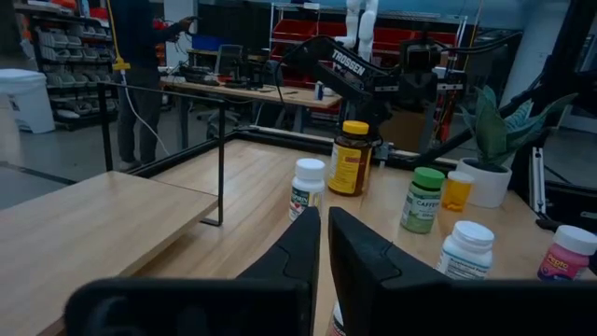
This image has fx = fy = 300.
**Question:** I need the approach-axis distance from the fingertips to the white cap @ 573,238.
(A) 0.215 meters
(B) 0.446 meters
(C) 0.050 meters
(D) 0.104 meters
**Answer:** A

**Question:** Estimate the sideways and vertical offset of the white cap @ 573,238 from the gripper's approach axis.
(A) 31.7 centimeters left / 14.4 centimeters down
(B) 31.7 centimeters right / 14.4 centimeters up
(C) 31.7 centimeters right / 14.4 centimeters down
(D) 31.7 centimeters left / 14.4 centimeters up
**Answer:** C

